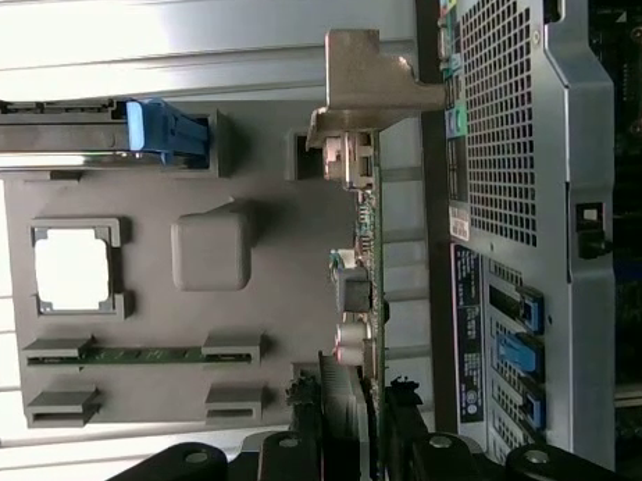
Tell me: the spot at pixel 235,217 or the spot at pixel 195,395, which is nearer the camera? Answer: spot at pixel 235,217
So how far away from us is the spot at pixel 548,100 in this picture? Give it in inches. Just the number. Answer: 7.7
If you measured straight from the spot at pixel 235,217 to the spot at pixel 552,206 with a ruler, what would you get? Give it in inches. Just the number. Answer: 4.6
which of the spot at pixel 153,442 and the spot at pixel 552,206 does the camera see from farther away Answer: spot at pixel 153,442
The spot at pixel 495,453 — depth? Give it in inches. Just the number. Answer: 13.6
